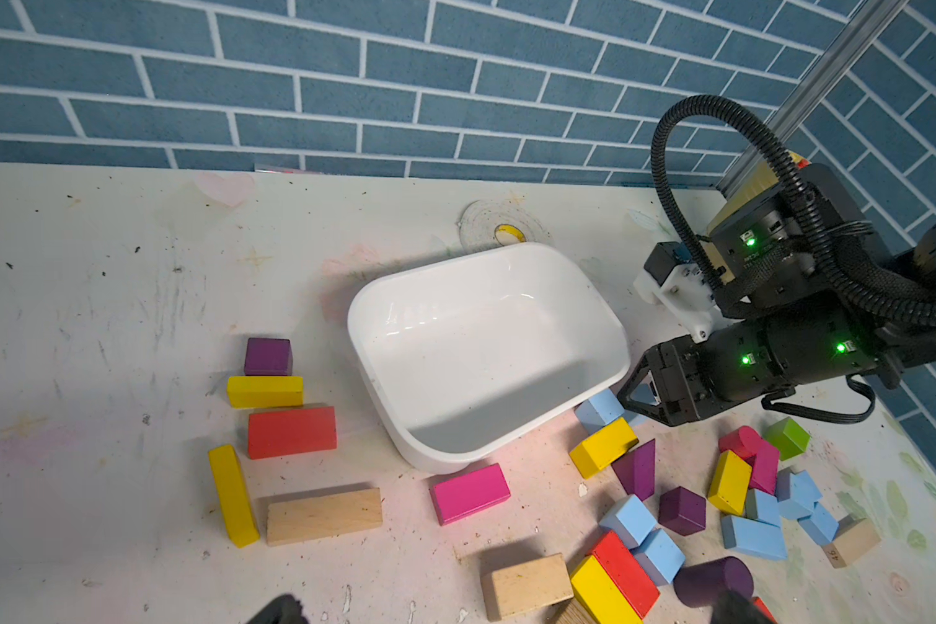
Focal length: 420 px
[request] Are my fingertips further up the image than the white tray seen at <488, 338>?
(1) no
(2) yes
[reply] 1
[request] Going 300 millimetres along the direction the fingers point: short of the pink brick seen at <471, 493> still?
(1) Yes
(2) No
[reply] 2
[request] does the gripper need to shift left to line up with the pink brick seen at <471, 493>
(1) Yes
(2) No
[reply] 1
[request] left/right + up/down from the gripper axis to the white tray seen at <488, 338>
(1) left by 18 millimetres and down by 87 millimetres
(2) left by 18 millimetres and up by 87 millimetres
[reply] 1
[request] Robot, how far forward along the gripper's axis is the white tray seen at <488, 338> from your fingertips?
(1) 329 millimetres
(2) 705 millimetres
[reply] 1
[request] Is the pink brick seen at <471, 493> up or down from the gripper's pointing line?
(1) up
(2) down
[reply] 2
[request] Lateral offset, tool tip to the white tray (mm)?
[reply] left by 18 millimetres
